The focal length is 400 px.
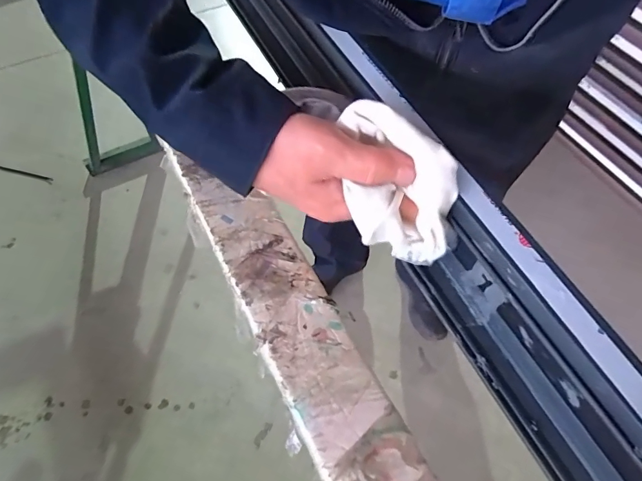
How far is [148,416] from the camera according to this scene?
983 mm

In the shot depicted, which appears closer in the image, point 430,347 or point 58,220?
point 430,347

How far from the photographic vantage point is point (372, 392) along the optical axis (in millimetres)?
274

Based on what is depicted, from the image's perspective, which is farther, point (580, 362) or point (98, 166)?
point (98, 166)

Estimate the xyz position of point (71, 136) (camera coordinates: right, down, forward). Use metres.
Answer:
(-0.986, -0.413, 1.500)

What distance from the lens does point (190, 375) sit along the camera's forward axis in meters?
1.037

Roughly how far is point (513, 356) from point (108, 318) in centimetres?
107.6

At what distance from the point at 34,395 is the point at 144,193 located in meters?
0.672

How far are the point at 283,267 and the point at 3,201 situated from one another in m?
1.436

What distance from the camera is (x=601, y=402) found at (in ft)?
0.737

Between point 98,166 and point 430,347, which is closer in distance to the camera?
point 430,347

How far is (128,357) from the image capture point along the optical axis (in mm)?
1035

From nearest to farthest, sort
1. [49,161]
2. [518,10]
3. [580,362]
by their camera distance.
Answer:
[580,362] → [518,10] → [49,161]

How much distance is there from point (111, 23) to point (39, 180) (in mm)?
1360

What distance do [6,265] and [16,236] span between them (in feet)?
0.328

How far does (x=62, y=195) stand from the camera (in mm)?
1338

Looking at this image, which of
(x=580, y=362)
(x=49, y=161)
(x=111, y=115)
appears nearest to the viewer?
(x=580, y=362)

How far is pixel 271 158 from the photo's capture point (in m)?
0.252

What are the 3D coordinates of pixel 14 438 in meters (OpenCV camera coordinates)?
(-0.763, 0.493, 0.931)

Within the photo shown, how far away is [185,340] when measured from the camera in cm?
107.1

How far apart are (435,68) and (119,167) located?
1.251m

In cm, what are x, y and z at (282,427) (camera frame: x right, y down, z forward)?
(-9.8, 47.1, 99.9)

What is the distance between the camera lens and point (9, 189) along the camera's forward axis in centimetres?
130.0
